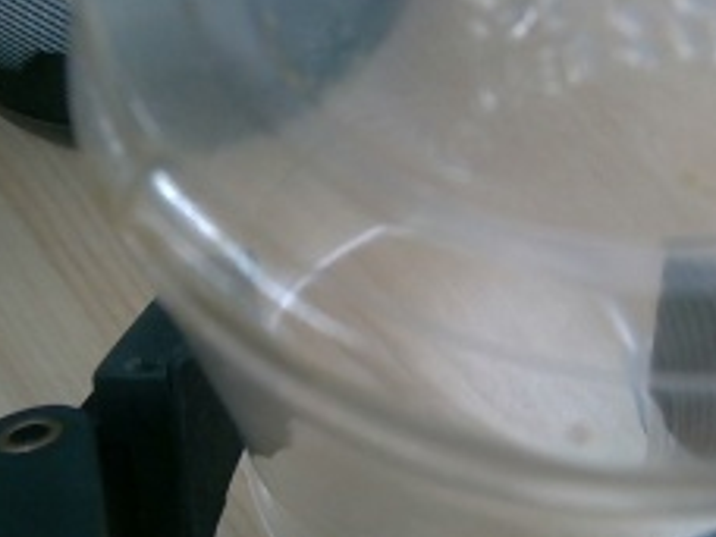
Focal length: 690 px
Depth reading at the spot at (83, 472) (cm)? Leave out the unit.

6.4

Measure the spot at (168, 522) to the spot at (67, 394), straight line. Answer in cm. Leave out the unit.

14.9

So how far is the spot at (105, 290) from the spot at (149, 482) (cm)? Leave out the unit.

15.9

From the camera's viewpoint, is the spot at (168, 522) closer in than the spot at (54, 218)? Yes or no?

Yes

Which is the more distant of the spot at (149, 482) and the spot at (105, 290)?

spot at (105, 290)

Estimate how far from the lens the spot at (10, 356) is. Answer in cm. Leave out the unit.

21.5

